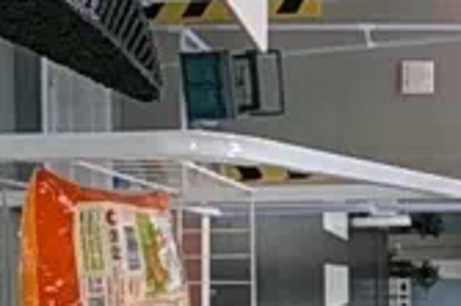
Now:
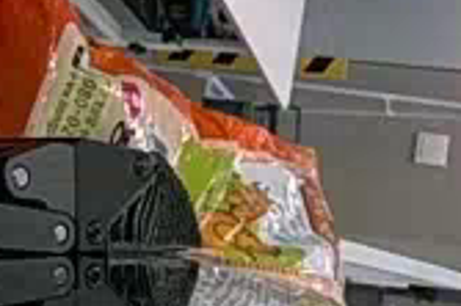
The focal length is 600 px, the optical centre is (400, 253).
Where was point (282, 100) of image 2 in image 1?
[261, 44]
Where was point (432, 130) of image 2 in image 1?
[415, 58]
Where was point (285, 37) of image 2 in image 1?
out of view
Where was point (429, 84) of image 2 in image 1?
[406, 9]
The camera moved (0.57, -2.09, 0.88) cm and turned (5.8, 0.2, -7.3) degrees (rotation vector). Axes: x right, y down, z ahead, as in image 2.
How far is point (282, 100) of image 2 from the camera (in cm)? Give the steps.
Same point in image 1: (261, 44)
Lens distortion: small
Corrected for the turn = (261, 44) rotated by (-5.8, -0.2, 7.3) degrees = (286, 94)
Disparity in y = 94 − 100 = -6 px, too small to triangulate
Estimated depth ≈ 144.1 cm
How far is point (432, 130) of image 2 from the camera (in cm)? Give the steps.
Same point in image 1: (415, 58)
Lens distortion: small
Corrected for the turn = (415, 58) rotated by (-5.8, -0.2, 7.3) degrees = (433, 126)
Disparity in y = 126 − 130 = -4 px, too small to triangulate
Estimated depth ≈ 229.9 cm
